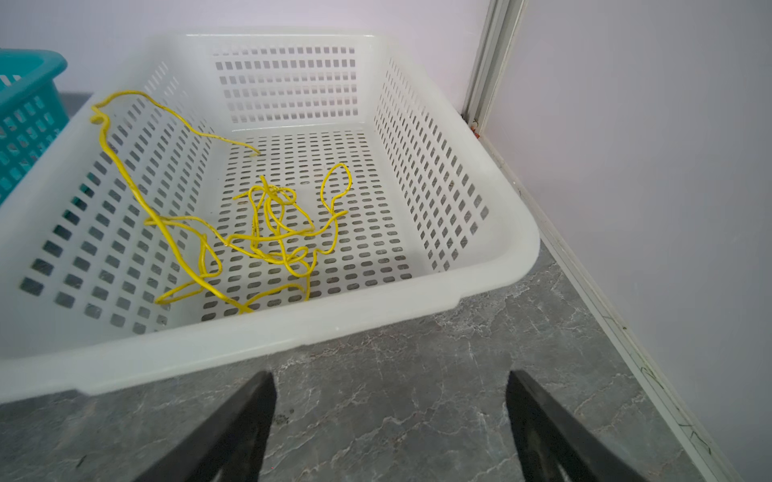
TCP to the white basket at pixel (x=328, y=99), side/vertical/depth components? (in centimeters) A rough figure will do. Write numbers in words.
Left: eight centimetres, up: seven centimetres, forward: thirty-four centimetres.

